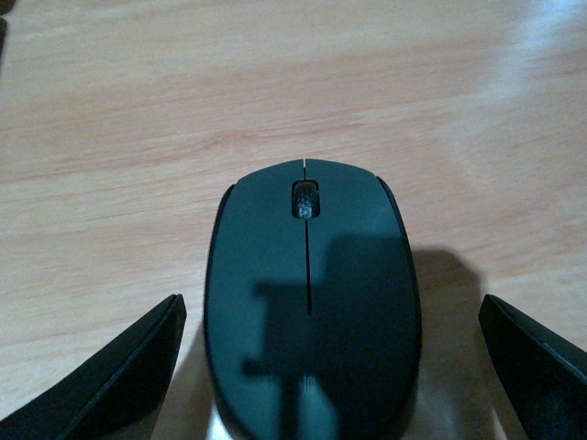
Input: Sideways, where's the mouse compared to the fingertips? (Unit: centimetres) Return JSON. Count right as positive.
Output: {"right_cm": -0.3}
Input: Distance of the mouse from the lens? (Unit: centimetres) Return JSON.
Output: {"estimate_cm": 8.3}
